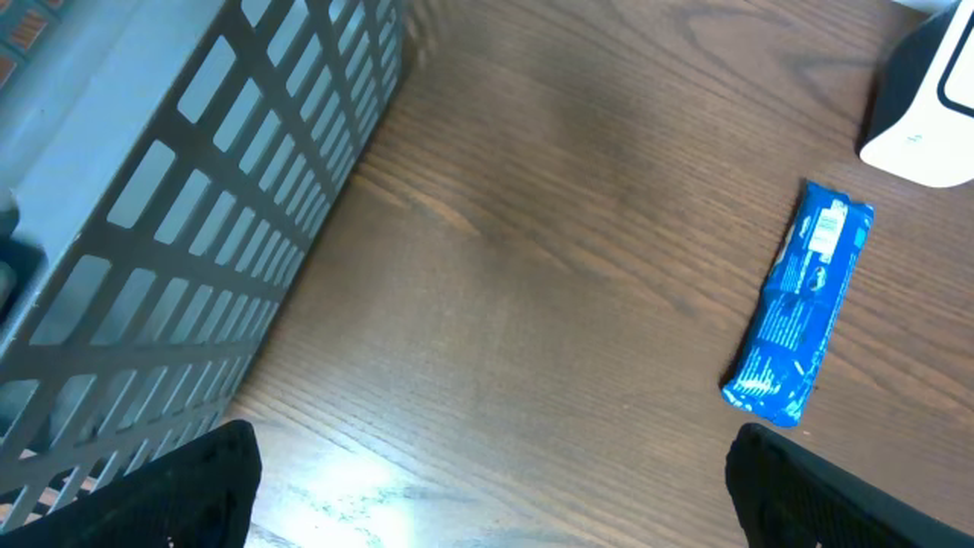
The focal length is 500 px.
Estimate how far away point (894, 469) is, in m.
0.38
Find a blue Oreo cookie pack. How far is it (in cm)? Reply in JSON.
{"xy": [802, 294], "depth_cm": 37.1}
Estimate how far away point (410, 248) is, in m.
0.38
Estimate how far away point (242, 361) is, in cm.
30.1
